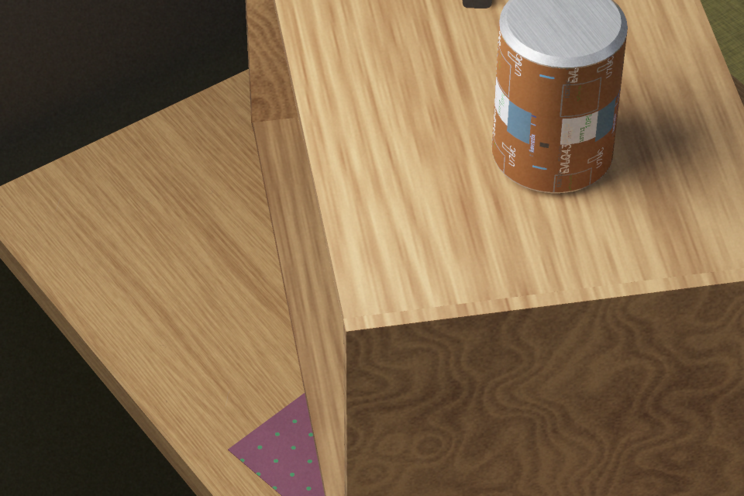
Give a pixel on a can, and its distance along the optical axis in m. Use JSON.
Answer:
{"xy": [557, 91], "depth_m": 1.303}

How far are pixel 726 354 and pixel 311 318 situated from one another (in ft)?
1.306

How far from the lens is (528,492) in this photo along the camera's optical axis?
1436 mm

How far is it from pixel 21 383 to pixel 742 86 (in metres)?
0.677

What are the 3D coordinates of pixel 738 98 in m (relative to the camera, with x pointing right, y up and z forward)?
(0.230, 0.094, 1.427)

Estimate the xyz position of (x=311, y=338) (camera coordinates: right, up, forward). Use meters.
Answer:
(-0.044, -0.066, 1.659)

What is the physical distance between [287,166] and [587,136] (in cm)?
48.6

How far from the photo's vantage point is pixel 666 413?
1401mm

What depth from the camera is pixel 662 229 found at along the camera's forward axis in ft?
4.426

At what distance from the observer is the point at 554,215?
53.42 inches

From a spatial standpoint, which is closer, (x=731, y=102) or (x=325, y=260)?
(x=731, y=102)

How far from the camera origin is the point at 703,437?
4.677ft

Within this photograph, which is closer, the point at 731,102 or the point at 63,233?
the point at 731,102

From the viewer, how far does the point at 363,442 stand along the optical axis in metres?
1.371

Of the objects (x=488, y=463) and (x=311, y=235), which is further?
(x=311, y=235)

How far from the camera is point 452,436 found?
54.37 inches

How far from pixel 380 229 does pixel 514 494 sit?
0.207 m

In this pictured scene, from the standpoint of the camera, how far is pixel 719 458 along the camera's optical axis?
144.5 centimetres
